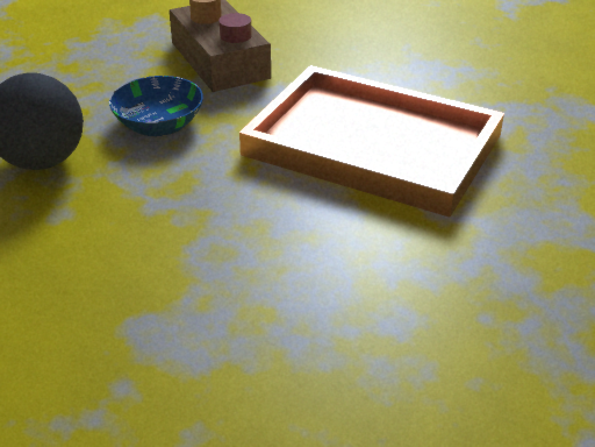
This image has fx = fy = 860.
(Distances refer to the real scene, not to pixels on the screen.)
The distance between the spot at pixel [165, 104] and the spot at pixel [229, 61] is 53 millimetres.
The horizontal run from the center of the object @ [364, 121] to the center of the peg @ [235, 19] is 133 millimetres.
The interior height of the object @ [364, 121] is 11 millimetres.
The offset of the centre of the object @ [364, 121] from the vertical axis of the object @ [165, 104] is 141 millimetres.
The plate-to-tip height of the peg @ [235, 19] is 12 millimetres.
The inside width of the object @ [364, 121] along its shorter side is 84 millimetres.
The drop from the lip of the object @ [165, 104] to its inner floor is 13 millimetres.
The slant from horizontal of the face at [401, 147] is 0 degrees.
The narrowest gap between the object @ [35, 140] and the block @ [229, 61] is 101 millimetres.
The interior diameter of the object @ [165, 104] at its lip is 58 millimetres.
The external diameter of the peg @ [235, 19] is 22 millimetres.
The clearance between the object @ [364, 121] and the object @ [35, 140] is 93 millimetres.
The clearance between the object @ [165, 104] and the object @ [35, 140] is 24 millimetres.
